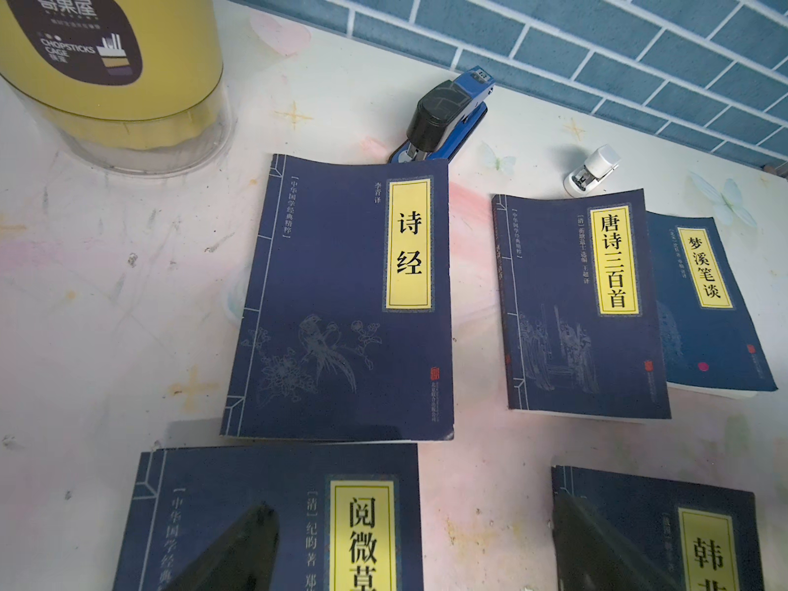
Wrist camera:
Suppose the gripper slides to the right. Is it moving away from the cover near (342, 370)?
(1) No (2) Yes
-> (2)
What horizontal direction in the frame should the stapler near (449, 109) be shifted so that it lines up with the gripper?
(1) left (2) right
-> (1)
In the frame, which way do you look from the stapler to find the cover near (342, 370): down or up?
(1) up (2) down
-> (2)
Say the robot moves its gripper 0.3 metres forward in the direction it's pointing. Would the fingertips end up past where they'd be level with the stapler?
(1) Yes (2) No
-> (1)
